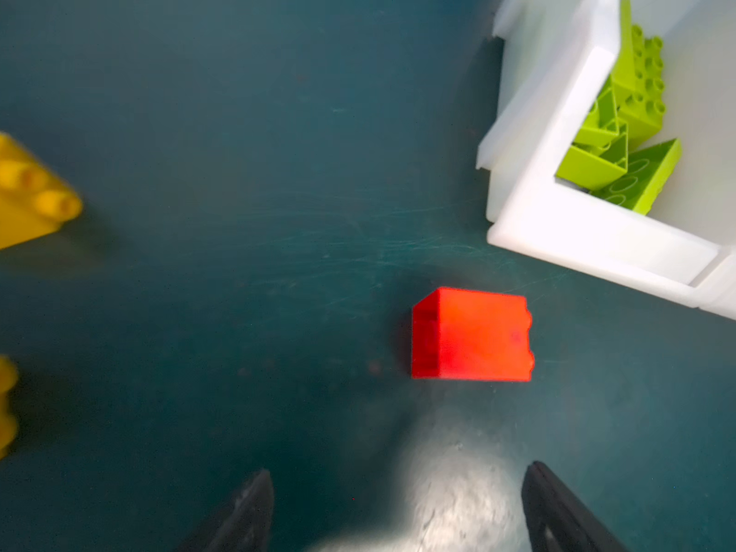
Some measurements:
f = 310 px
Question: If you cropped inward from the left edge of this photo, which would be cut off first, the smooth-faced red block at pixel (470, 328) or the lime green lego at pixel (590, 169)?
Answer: the smooth-faced red block

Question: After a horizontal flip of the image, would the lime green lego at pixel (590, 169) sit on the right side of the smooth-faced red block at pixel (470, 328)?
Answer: no

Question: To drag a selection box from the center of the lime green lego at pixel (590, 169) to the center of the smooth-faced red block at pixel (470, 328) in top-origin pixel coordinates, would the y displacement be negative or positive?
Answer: positive

